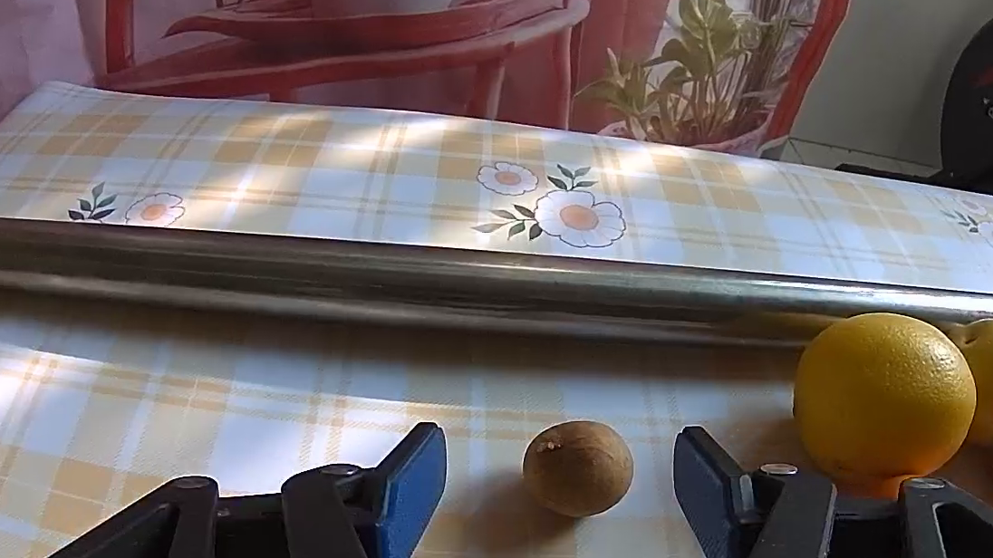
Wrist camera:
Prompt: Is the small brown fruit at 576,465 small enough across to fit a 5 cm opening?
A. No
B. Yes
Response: B

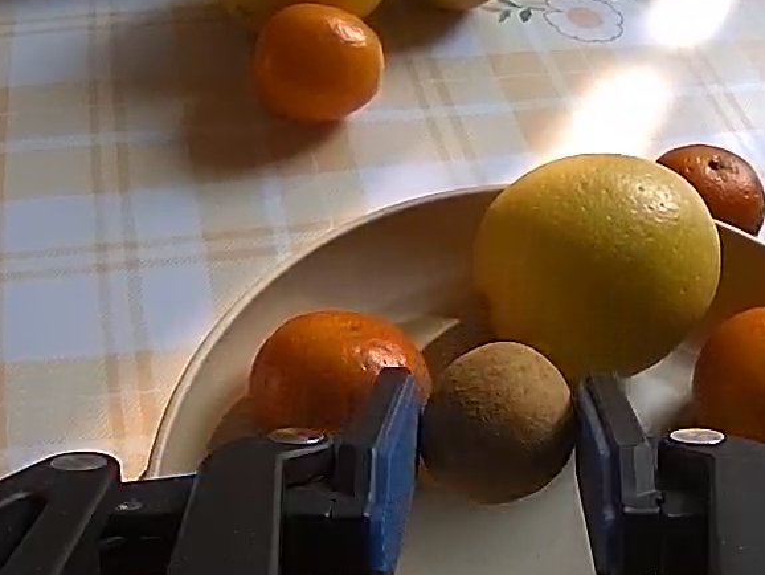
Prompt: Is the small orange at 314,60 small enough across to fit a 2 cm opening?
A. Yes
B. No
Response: B

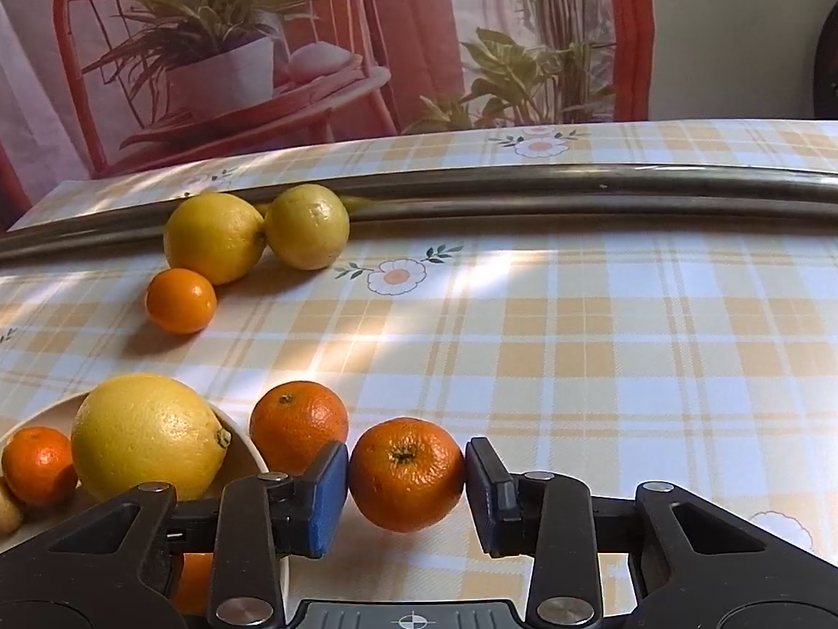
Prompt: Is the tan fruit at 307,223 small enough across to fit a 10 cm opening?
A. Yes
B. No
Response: A

